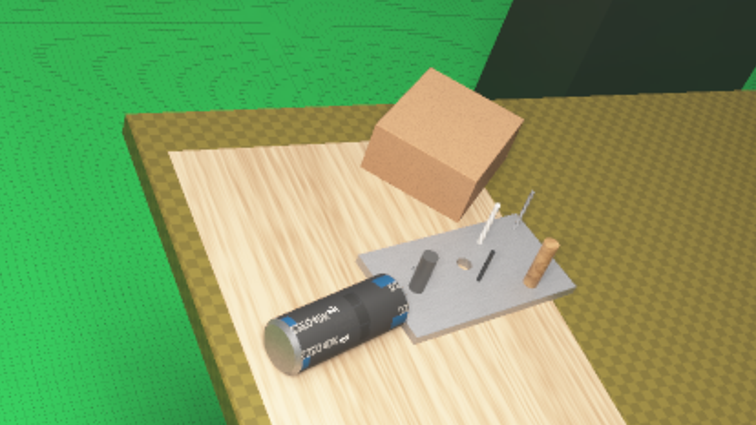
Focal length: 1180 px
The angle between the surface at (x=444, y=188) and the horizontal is 90°.
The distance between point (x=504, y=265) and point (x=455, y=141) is 14.4 centimetres.
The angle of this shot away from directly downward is 49°.
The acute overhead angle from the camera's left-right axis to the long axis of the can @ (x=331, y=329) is 39°.
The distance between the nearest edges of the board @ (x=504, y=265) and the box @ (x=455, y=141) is 1.4 centimetres.
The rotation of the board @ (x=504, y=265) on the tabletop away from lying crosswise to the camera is 32°.
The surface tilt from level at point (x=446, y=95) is 0°.
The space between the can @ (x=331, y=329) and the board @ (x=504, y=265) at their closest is 0.7 centimetres.
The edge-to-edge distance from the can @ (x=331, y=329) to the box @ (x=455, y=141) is 16.3 centimetres.
